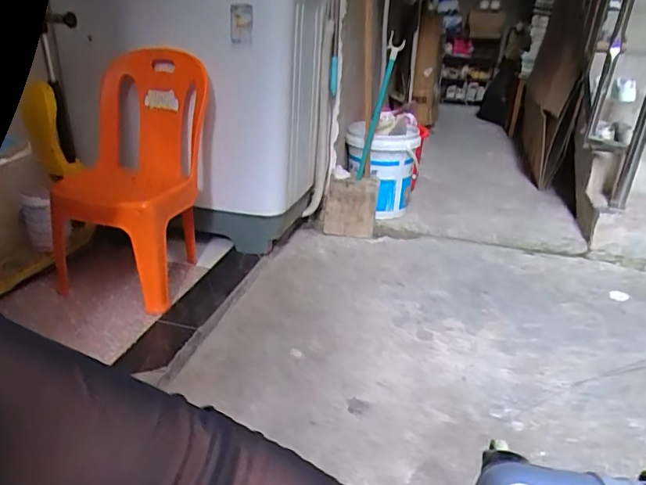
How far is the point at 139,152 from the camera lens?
1.516 meters

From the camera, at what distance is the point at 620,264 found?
78.47 inches

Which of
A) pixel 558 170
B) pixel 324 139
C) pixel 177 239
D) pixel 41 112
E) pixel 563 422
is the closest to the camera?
pixel 563 422

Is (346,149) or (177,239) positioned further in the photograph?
(346,149)

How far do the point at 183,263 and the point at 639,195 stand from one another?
5.764 feet

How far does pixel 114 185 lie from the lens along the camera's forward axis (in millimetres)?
1543

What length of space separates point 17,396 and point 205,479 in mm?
97

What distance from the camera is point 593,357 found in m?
1.464

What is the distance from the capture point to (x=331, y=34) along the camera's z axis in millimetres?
1658

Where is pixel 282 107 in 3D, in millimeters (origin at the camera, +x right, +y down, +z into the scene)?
(-126, -422, 1635)

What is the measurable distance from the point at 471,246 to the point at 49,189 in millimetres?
1516

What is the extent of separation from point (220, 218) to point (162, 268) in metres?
0.405

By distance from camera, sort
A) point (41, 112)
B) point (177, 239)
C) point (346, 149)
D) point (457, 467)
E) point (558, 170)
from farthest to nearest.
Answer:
point (558, 170), point (346, 149), point (177, 239), point (41, 112), point (457, 467)

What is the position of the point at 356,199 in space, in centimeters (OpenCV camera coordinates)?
(12.6, -16.1, 197.4)

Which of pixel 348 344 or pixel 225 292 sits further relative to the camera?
pixel 225 292

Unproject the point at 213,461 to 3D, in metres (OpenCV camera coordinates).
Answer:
(-0.055, 0.111, 0.264)

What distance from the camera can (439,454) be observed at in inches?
42.76

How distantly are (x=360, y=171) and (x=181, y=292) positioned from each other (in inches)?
35.86

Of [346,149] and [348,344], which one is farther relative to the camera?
[346,149]

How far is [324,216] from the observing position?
6.925 ft

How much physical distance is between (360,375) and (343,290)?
41.6 centimetres

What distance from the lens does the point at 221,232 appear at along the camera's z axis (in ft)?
5.777

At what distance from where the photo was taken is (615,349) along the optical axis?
1502 mm
